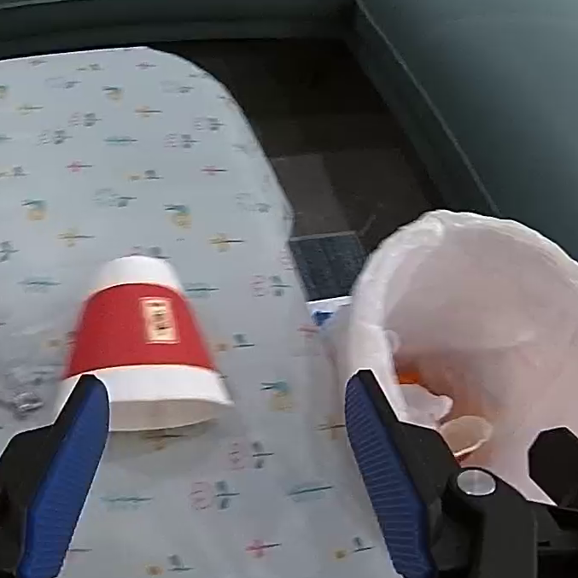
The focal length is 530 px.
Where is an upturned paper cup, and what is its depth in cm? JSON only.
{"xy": [148, 343], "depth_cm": 25.3}
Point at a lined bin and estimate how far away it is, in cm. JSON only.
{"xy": [547, 305], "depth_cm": 37.3}
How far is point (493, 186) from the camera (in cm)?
61.8
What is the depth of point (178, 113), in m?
0.41
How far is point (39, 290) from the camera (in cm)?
30.2
